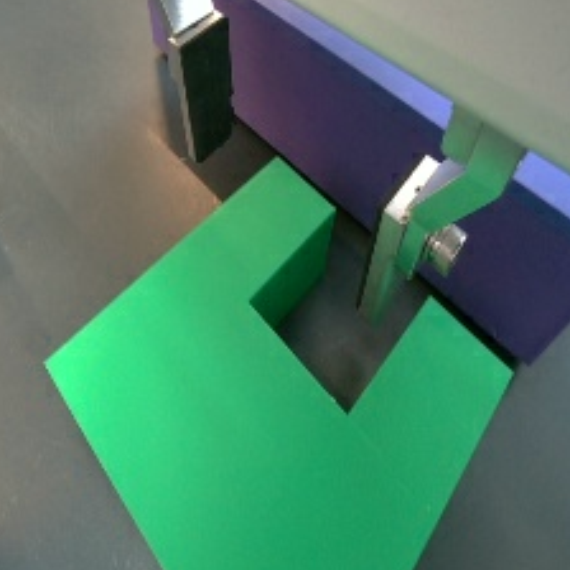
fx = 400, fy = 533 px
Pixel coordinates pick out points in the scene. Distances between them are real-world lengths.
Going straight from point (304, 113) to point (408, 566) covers 135mm.
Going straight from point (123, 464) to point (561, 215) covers 135mm.
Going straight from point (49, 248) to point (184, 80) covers 80mm.
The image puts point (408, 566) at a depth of 97mm.
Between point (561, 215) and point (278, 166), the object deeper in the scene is point (278, 166).
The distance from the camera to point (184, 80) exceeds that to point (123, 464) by 49mm.
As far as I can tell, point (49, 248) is 165mm from the camera.
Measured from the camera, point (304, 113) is 175mm away.
